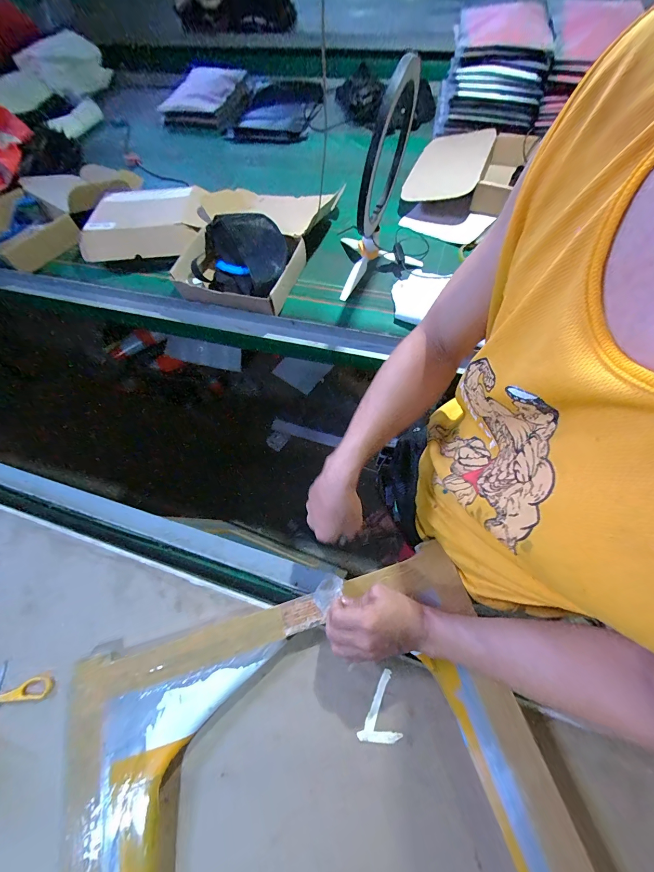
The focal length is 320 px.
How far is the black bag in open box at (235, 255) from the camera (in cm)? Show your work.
Edge pixels: (195, 268), (285, 268)
Real size ≈ 22.1 cm
Apparent size = 285 − 195 = 90 px
Distance from the camera = focal length × real size / apparent size = 320 × 22.1 / 90 = 78.6 cm
